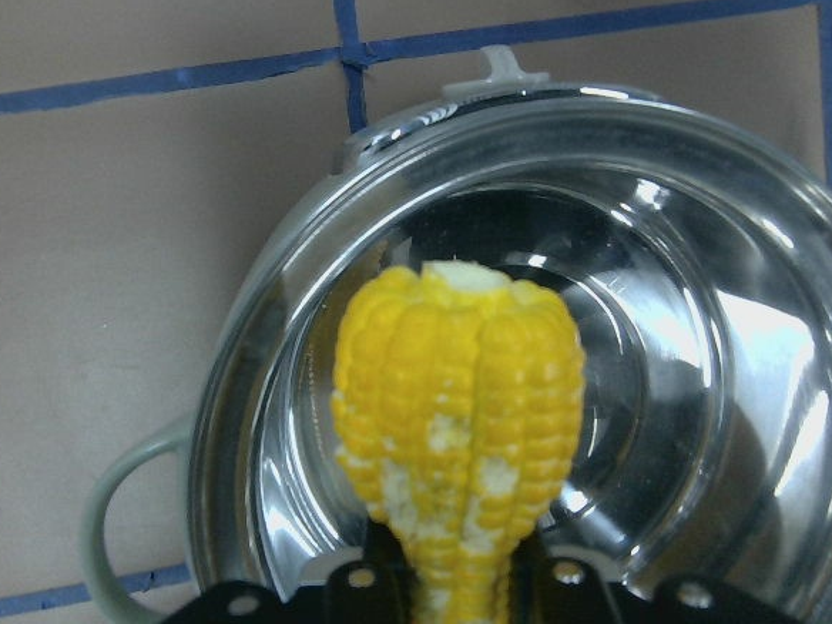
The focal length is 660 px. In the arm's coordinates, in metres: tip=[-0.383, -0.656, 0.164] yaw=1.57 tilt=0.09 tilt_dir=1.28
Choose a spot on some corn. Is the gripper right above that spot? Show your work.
Corn: pixel (458, 425)
Spot straight below the gripper: (443, 521)
Error right in the picture ~ -0.002 m
Error up in the picture ~ 0.034 m
Picture right, in the arm's axes = (cos(yaw), sin(yaw)) = (cos(1.57), sin(1.57)) = (0.001, 1.000)
Picture up, in the arm's axes = (-sin(yaw), cos(yaw)) = (-1.000, 0.001)
Move = error right * picture right + error up * picture up = -0.002 * (0.001, 1.000) + 0.034 * (-1.000, 0.001) = (-0.034, -0.002) m
New position = tip + move = (-0.383, -0.656) + (-0.034, -0.002) = (-0.417, -0.658) m
Length of the move = sqrt((-0.034)**2 + (-0.002)**2) = 0.034 m
Lined up (within 0.02 m)? 0.034 >= 0.02, so no
